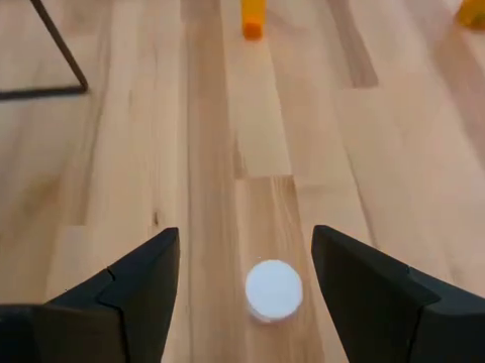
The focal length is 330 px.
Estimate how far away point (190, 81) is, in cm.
29.8
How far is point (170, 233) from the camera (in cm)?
10.0
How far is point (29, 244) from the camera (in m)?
0.234
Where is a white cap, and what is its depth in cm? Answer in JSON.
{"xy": [274, 282], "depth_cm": 14.9}
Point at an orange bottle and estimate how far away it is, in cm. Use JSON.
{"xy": [482, 14], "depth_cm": 29.1}
